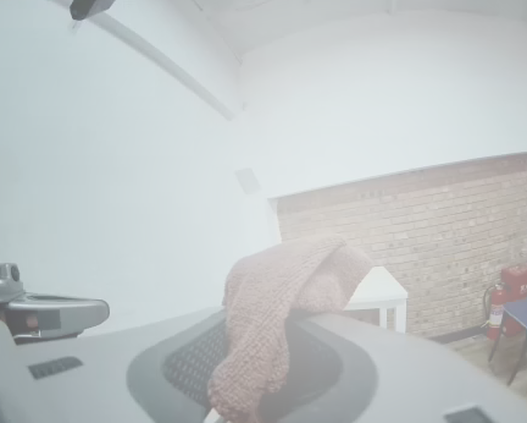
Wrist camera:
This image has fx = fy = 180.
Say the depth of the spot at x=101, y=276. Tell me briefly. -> 19.4 inches or so.
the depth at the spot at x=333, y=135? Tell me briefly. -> Approximately 54.6 inches.
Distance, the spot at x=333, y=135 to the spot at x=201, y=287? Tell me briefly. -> roughly 56.3 inches
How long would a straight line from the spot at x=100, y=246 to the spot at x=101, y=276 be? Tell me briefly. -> roughly 4.3 inches
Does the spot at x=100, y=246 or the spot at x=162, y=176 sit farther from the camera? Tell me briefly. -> I'd go with the spot at x=162, y=176.
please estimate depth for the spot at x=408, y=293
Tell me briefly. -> The spot at x=408, y=293 sits about 45.9 inches away.
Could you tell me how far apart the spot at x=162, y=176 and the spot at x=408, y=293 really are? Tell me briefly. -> That's roughly 73.3 inches.
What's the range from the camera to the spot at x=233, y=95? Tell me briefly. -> Maybe 63.7 inches.
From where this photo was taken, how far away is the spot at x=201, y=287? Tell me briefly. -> The depth is 36.3 inches.
